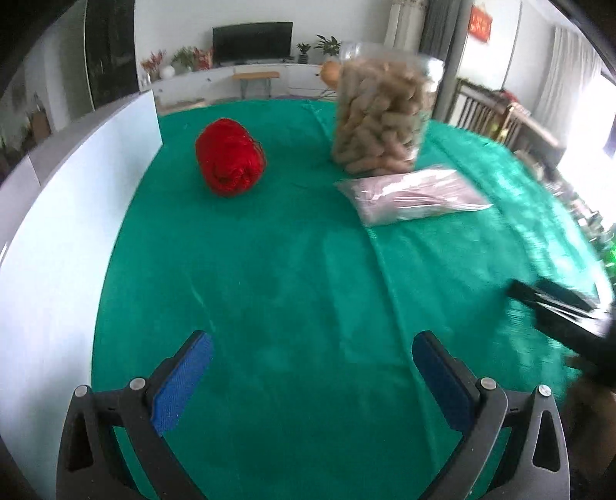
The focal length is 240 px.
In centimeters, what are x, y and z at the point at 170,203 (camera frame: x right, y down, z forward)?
(-14.3, -6.1, 20.3)

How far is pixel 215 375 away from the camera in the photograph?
11.8 cm

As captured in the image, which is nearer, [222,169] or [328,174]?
[222,169]

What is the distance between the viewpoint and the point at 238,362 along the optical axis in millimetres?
125

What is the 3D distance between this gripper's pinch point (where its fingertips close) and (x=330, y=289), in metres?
0.04

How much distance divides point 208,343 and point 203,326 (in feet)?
0.12

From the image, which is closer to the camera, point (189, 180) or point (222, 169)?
point (222, 169)

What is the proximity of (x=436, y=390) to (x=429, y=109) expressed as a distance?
23.9 centimetres

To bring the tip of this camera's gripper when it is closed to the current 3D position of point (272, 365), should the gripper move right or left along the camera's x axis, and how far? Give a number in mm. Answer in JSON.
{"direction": "left", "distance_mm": 23}

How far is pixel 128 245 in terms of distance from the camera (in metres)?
0.17

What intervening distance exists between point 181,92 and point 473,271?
3.01 meters

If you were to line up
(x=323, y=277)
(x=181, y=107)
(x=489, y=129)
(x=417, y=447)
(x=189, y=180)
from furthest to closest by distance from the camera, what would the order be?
(x=181, y=107)
(x=489, y=129)
(x=189, y=180)
(x=323, y=277)
(x=417, y=447)

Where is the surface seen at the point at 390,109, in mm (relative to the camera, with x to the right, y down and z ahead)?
(74, -145, 180)

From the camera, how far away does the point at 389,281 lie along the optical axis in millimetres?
167

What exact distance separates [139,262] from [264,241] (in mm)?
109

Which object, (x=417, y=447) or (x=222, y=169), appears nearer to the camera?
(x=417, y=447)

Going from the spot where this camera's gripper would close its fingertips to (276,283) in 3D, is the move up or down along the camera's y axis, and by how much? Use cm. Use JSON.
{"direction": "up", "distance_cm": 2.2}

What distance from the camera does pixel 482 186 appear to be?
291mm

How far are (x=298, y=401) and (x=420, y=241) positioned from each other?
16.3 cm

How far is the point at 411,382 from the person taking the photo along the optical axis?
12.3 centimetres

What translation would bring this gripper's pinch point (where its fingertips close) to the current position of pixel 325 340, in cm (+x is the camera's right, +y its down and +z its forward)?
(0.9, 1.2, 0.8)

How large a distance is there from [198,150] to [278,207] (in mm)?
94

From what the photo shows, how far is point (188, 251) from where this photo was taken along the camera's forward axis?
17.0 centimetres

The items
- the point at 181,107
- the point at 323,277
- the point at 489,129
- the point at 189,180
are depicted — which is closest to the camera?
the point at 323,277

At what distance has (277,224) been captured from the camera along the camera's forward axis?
194mm

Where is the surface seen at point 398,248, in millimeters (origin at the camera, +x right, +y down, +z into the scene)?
(72, -13, 188)

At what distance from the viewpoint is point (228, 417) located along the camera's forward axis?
0.10m
